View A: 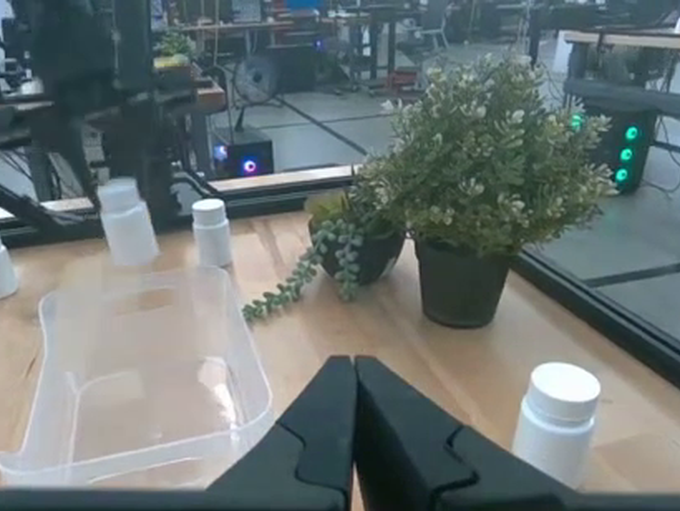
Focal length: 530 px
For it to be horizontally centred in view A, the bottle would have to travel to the left.
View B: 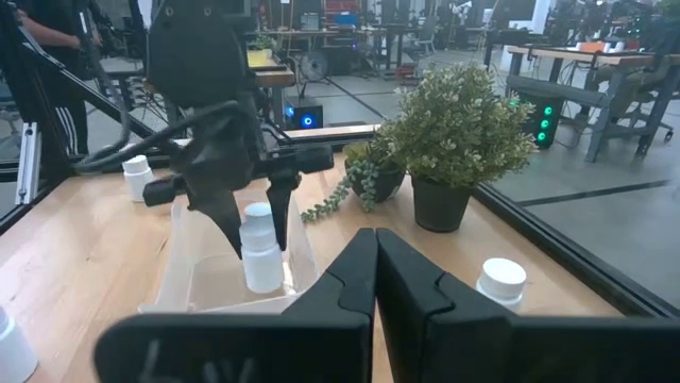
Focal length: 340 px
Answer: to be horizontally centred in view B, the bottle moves left.
